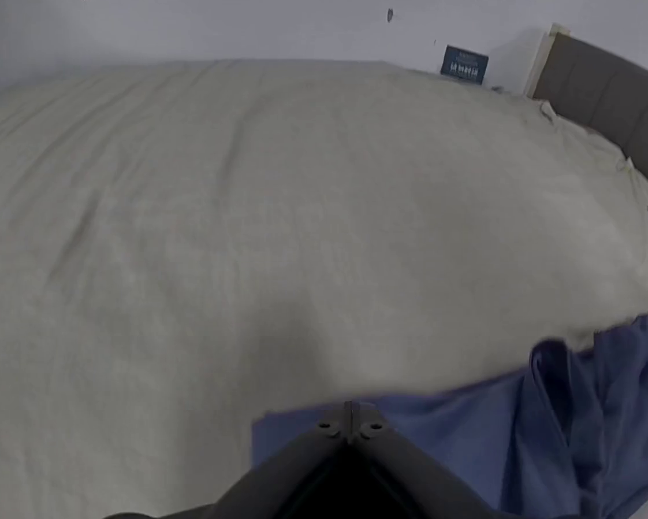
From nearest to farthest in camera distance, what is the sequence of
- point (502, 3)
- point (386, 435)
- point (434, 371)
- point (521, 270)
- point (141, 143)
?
point (386, 435) → point (434, 371) → point (521, 270) → point (141, 143) → point (502, 3)

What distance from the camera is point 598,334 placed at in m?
0.21

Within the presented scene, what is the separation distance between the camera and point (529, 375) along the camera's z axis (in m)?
0.16

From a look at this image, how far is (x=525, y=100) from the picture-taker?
855 mm

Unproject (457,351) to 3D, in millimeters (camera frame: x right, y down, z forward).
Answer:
(99, 69, 225)

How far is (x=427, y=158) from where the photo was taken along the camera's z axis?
43.2 cm

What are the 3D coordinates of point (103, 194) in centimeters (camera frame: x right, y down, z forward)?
(-24.2, -7.1, 30.4)

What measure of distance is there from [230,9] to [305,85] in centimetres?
49.8

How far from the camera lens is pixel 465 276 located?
280mm

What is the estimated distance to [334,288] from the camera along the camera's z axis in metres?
0.26

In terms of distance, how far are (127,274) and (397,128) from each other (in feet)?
1.45

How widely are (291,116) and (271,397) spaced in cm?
42.3

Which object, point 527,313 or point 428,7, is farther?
point 428,7

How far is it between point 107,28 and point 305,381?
1.21m

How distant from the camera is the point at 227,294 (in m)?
0.24

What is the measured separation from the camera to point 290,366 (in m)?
0.21

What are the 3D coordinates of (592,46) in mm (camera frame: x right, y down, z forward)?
(804, -667, 627)

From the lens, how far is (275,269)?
261 millimetres

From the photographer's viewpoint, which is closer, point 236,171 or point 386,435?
point 386,435

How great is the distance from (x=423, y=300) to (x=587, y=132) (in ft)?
2.82

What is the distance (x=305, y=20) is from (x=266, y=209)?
0.86 meters

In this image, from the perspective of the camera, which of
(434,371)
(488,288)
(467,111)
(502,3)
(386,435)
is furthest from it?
(502,3)

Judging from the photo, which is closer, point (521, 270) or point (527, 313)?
point (527, 313)
